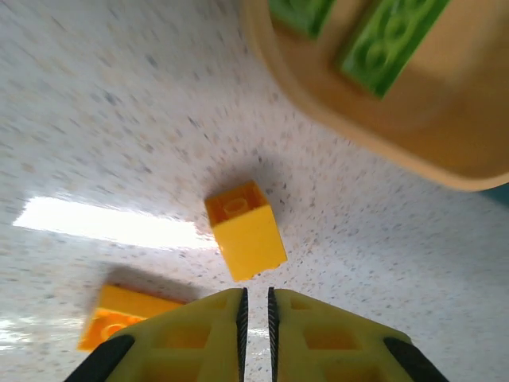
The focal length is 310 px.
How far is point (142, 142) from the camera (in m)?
0.16
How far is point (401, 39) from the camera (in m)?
0.16
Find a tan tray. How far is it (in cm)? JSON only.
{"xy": [334, 119], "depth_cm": 10.8}
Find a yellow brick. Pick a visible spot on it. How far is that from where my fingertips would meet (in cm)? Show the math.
Where the fingertips would meet: pixel (258, 304), depth ≈ 9.3 cm
Yellow brick: pixel (245, 231), depth ≈ 15.6 cm
Ahead = object depth - fingertip depth = 15.6 - 9.3 = 6.3 cm
Right of the fingertips ≈ -0.6 cm
Down from the fingertips ≈ -1.4 cm
Total distance = √(ahead² + right² + down²) = √(6.3² + (-0.6)² + (-1.4)²) = 6.5 cm
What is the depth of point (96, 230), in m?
0.17
